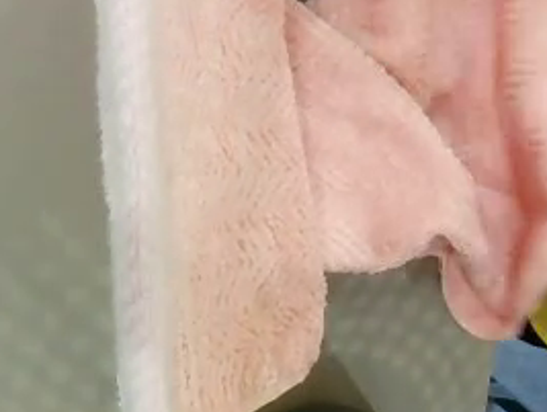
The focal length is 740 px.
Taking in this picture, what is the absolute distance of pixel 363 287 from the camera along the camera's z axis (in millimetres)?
538

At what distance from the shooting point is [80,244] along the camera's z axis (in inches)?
18.30

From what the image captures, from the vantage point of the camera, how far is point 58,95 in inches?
17.75

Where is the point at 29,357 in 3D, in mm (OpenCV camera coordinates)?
(-158, 97, 457)

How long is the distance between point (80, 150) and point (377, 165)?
188 millimetres

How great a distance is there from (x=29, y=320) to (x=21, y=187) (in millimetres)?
87

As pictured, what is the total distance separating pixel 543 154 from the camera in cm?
42.7

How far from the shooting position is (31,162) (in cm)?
44.8

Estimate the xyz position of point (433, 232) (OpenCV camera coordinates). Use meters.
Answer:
(0.105, 0.015, 0.479)

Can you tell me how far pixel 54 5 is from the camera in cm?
44.4

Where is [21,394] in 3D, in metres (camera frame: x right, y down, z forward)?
(-0.165, 0.123, 0.457)

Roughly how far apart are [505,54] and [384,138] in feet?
0.310

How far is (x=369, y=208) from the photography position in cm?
47.8

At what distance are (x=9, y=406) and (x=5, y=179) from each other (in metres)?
0.151

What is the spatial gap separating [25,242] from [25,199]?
0.028 metres

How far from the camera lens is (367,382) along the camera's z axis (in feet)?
1.797

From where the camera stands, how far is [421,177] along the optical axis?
47.3 centimetres

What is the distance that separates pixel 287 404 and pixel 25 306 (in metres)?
0.201
